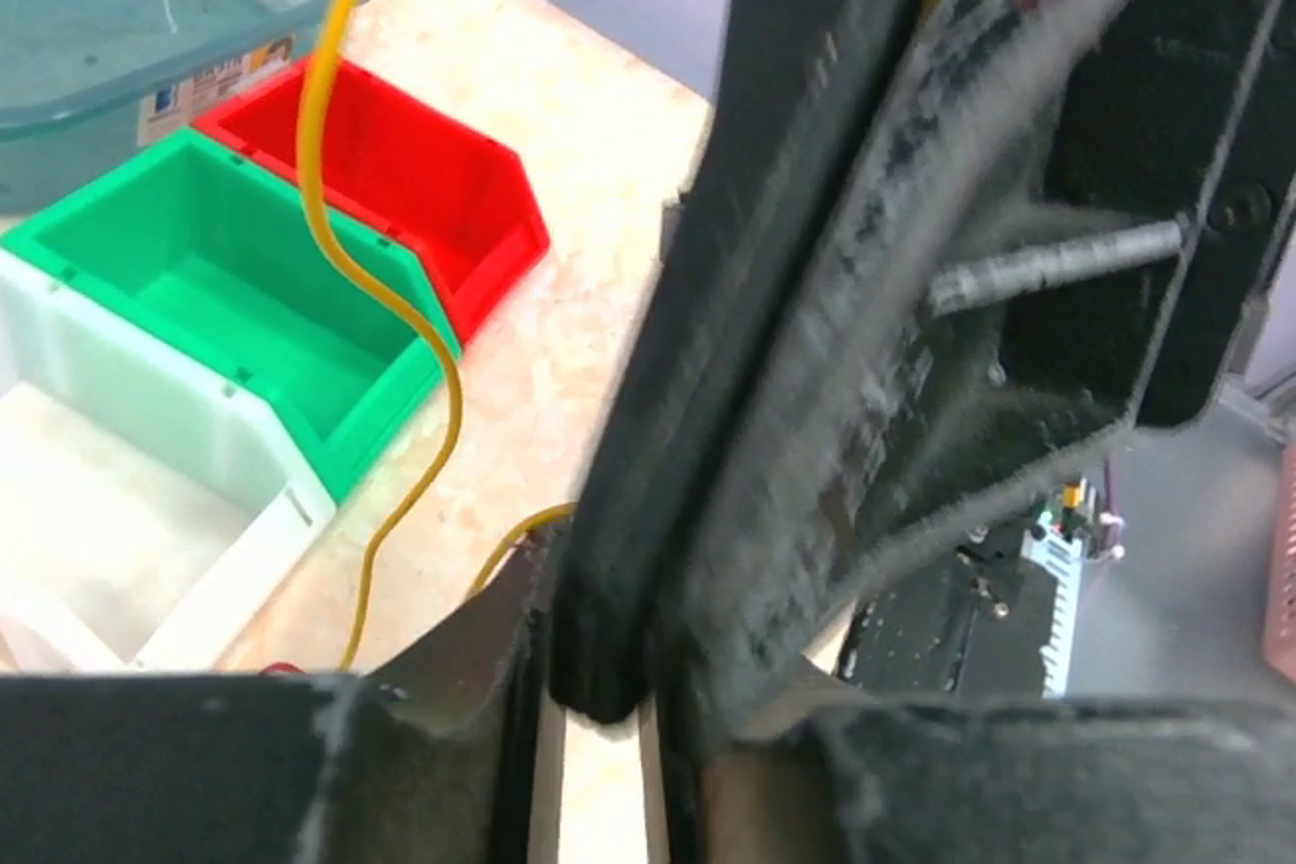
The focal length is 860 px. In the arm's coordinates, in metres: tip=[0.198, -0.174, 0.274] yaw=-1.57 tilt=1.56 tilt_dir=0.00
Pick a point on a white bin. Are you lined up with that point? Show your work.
White bin: at (0, 447)
Where the gripper would land, going straight down: (424, 862)
Error right in the picture ≈ -0.218 m
Error up in the picture ≈ 0.158 m
Picture right, in the arm's axes = (cos(yaw), sin(yaw)) = (cos(-1.57), sin(-1.57)) = (0.001, -1.000)
Picture up, in the arm's axes = (-sin(yaw), cos(yaw)) = (1.000, 0.001)
Move = error right · picture right + error up · picture up = -0.218 · (0.001, -1.000) + 0.158 · (1.000, 0.001) = (0.158, 0.218) m
Goal = tip + move = (0.198, -0.174) + (0.158, 0.218) = (0.356, 0.044) m
Distance to move = √(0.158² + 0.218²) = 0.269 m
Lined up (within 0.02 m)? 0.269 ≥ 0.02, so no
